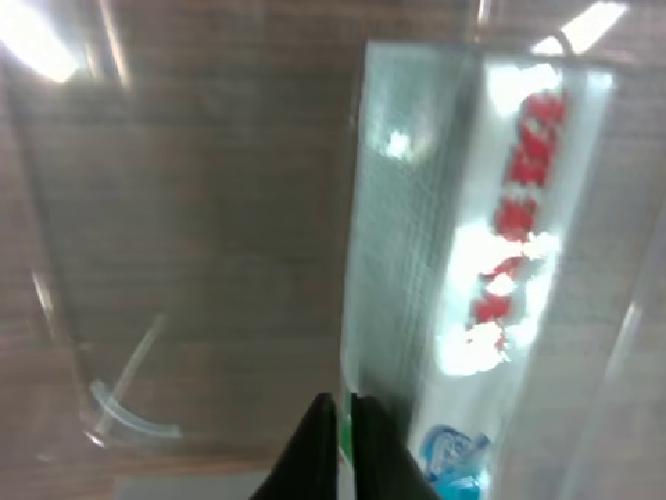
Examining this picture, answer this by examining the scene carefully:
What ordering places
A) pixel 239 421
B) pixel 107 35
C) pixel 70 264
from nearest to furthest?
pixel 107 35 < pixel 70 264 < pixel 239 421

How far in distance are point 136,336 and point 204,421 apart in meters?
0.039

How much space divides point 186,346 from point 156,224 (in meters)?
0.041

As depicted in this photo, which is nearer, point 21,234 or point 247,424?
point 21,234

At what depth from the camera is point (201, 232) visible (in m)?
0.128

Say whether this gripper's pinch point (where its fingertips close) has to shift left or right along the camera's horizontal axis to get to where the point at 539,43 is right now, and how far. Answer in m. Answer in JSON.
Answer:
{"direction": "right", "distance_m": 0.050}

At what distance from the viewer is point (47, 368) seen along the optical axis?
0.141 meters

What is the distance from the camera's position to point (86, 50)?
0.353ft

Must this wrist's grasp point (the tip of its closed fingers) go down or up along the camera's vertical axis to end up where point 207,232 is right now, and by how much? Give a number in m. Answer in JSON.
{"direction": "up", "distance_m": 0.039}

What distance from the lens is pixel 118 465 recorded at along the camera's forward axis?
159mm

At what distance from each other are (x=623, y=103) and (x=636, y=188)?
2.8cm

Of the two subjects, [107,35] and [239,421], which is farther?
[239,421]

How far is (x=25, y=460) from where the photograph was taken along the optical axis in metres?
0.154

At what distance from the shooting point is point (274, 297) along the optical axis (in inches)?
5.44

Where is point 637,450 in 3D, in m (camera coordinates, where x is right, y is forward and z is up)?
(0.129, 0.183, -0.085)

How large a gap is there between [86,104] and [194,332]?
6.9cm

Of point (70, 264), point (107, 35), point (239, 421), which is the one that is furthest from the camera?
point (239, 421)

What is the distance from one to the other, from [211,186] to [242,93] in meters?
0.026

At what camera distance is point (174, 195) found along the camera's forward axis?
123 millimetres

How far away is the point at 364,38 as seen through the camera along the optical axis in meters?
0.111

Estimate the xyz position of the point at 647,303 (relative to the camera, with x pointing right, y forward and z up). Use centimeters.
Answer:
(11.1, 15.3, -1.9)

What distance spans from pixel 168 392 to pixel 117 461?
0.036 m

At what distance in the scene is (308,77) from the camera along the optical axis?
11.4 cm

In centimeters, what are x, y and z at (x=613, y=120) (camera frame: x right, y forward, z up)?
(8.1, 12.5, 3.7)

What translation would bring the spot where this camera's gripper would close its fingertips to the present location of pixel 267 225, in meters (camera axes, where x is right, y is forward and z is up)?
(-0.023, 0.034, 0.041)

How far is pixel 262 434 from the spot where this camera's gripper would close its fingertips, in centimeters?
7.7

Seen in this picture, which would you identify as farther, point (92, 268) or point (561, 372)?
point (561, 372)
